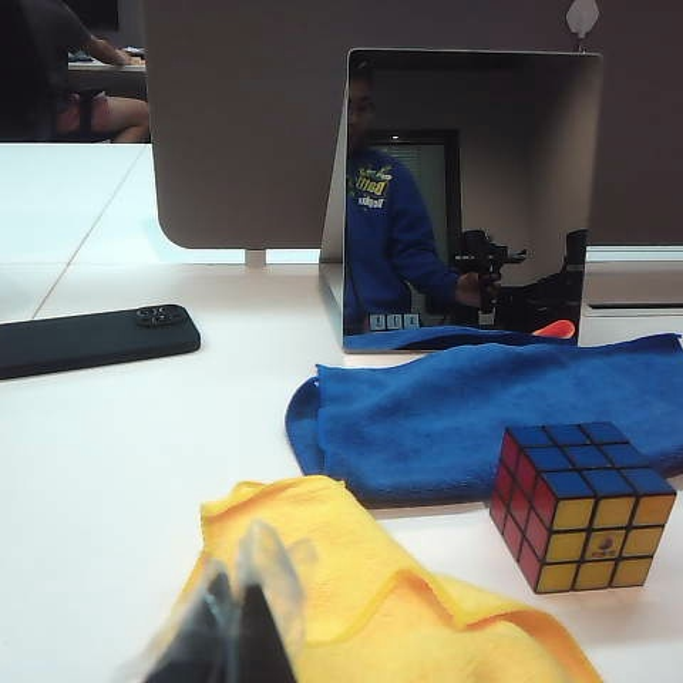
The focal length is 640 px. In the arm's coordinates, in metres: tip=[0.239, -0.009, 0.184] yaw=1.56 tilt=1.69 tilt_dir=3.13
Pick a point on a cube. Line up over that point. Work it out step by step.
Cube: at (579, 505)
Spot straight below the gripper: below the image
Offset right in the image: about 0.132 m
Offset up in the image: about 0.164 m
Image right, in the arm's axes = (cos(yaw), sin(yaw)) = (cos(1.56), sin(1.56)) = (0.011, 1.000)
Image up, in the arm's axes = (-sin(yaw), cos(yaw)) = (-1.000, 0.011)
Move = offset right * image right + offset up * image up = 0.132 * (0.011, 1.000) + 0.164 * (-1.000, 0.011) = (-0.163, 0.134) m
Target = tip + move = (0.239, -0.009) + (-0.163, 0.134) = (0.076, 0.125) m
Length of the move = sqrt((-0.163)^2 + 0.134^2) = 0.211 m
Lined up before the move (within 0.02 m)? 0.211 >= 0.02, so no
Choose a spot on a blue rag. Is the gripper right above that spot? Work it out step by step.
Blue rag: at (409, 433)
Spot straight below the gripper: below the image
Offset right in the image: about 0.077 m
Offset up in the image: about 0.282 m
Image right, in the arm's axes = (cos(yaw), sin(yaw)) = (cos(1.56), sin(1.56)) = (0.011, 1.000)
Image up, in the arm's axes = (-sin(yaw), cos(yaw)) = (-1.000, 0.011)
Move = offset right * image right + offset up * image up = 0.077 * (0.011, 1.000) + 0.282 * (-1.000, 0.011) = (-0.281, 0.080) m
Target = tip + move = (0.239, -0.009) + (-0.281, 0.080) = (-0.042, 0.071) m
Length of the move = sqrt((-0.281)^2 + 0.080^2) = 0.292 m
Lined up (within 0.02 m)? 0.292 >= 0.02, so no
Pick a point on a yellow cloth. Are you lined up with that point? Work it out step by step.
Yellow cloth: at (387, 619)
Spot straight below the gripper: below the image
Offset right in the image: about 0.045 m
Offset up in the image: about 0.126 m
Image right, in the arm's axes = (cos(yaw), sin(yaw)) = (cos(1.56), sin(1.56)) = (0.011, 1.000)
Image up, in the arm's axes = (-sin(yaw), cos(yaw)) = (-1.000, 0.011)
Move = offset right * image right + offset up * image up = 0.045 * (0.011, 1.000) + 0.126 * (-1.000, 0.011) = (-0.126, 0.046) m
Target = tip + move = (0.239, -0.009) + (-0.126, 0.046) = (0.113, 0.037) m
Length of the move = sqrt((-0.126)^2 + 0.046^2) = 0.134 m
Lined up (within 0.02 m)? 0.134 >= 0.02, so no
